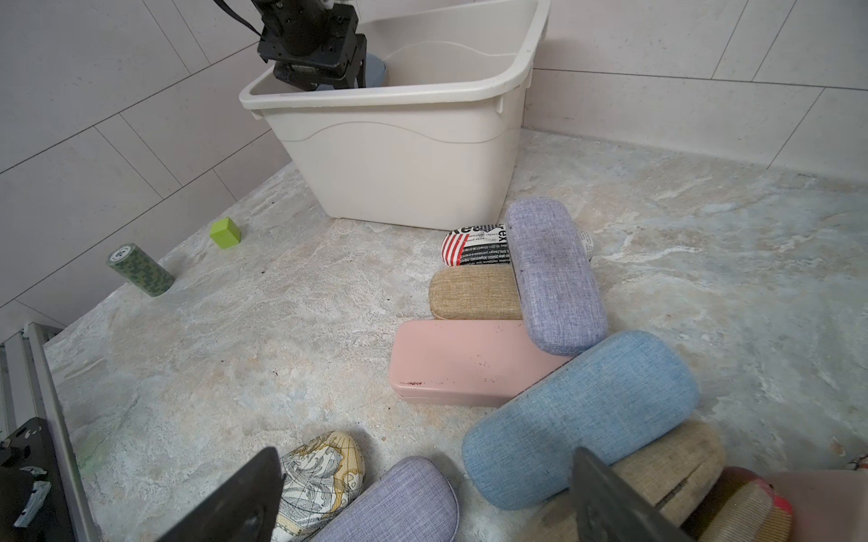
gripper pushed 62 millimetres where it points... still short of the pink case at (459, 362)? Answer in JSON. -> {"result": true}
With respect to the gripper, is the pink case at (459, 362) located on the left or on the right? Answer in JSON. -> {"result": "right"}
